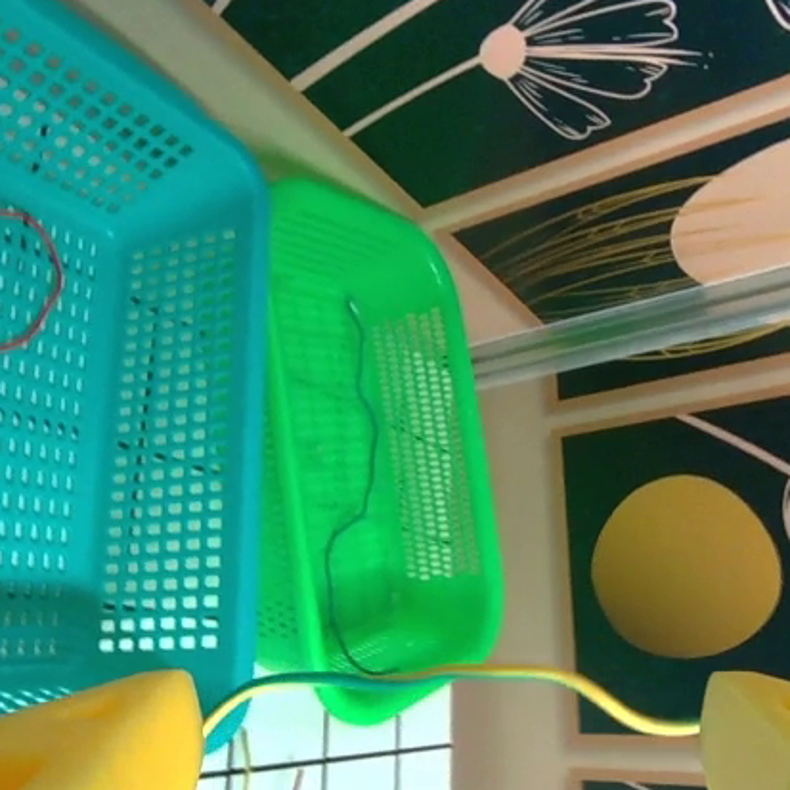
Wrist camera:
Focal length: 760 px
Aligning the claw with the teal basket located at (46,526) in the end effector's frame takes 22.3 cm left and 16.3 cm down.
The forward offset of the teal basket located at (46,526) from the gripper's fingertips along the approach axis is 28.2 cm.
